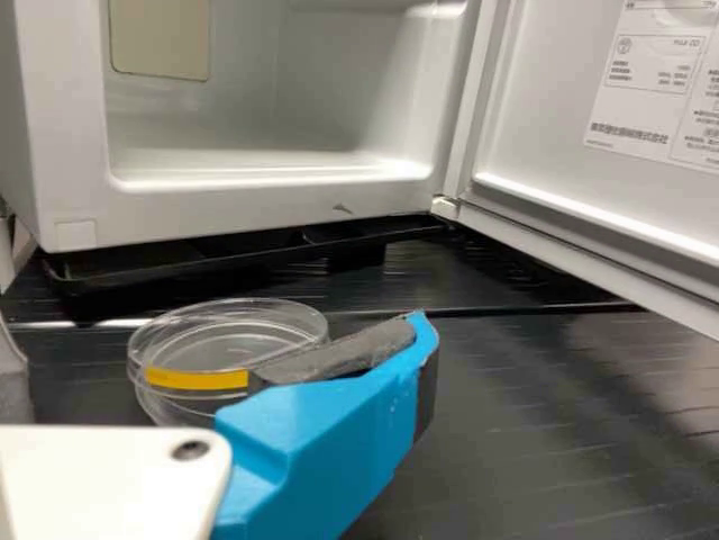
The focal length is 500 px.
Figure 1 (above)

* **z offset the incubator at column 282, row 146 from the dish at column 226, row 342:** 22 cm.
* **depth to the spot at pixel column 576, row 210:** 33 cm.
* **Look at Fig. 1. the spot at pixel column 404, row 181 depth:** 44 cm.
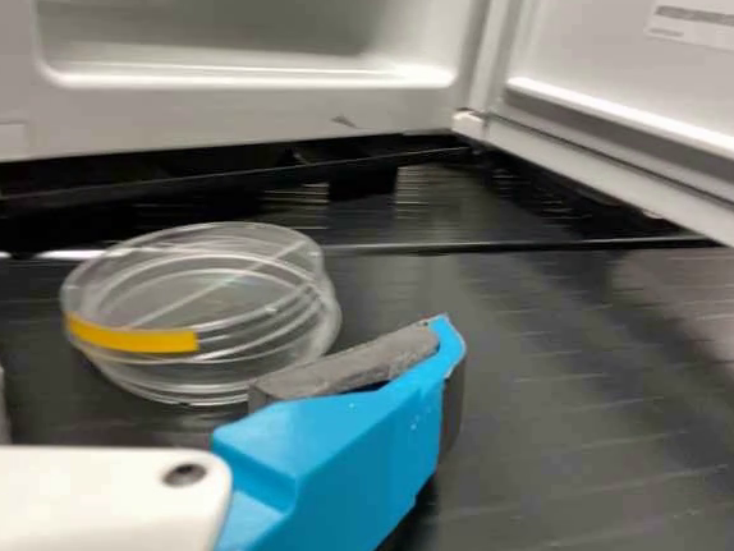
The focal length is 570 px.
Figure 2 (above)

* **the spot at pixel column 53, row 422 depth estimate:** 18 cm.
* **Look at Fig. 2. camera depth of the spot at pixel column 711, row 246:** 38 cm.
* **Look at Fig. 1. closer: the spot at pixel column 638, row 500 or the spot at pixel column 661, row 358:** The spot at pixel column 638, row 500.
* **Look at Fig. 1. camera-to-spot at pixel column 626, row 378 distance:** 30 cm.
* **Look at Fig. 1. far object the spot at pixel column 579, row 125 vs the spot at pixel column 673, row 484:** The spot at pixel column 579, row 125.
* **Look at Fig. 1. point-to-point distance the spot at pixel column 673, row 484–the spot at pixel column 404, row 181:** 30 cm.
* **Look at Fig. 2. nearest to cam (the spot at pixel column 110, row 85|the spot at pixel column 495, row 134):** The spot at pixel column 110, row 85.
